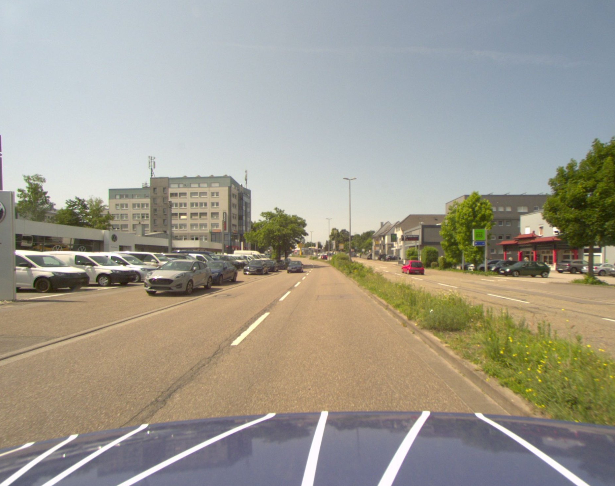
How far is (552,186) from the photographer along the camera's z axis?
17044mm

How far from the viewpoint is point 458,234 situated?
29838 millimetres

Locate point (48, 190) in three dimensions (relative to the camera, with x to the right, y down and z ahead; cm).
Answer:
(-5597, -1108, 6982)

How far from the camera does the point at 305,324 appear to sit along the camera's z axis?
7.60 meters

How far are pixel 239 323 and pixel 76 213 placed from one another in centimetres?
9042

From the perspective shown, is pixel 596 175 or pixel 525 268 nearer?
pixel 596 175

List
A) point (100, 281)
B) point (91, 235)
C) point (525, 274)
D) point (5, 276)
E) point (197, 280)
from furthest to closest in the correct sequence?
point (91, 235), point (525, 274), point (100, 281), point (197, 280), point (5, 276)

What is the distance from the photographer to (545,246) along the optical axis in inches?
1560

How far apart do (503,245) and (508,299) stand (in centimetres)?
4555

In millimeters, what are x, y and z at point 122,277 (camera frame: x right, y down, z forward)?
(-9624, 1855, 16306)

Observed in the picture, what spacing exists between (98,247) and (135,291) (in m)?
24.2

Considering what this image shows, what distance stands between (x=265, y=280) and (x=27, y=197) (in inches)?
2806

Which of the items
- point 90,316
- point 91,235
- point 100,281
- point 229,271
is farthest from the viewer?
point 91,235

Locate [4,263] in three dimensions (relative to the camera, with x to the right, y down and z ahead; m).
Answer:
(-10.09, 0.74, 10.67)

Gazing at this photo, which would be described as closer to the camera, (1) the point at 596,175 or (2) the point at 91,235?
(1) the point at 596,175

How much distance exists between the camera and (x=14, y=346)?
20.5ft

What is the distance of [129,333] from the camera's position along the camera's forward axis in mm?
7209

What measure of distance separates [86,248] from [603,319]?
1601 inches

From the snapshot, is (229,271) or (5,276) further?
(229,271)

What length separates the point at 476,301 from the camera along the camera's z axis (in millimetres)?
11282

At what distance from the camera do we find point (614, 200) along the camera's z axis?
519 inches

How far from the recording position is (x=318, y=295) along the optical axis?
13611 millimetres

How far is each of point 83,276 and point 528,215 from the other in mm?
58205
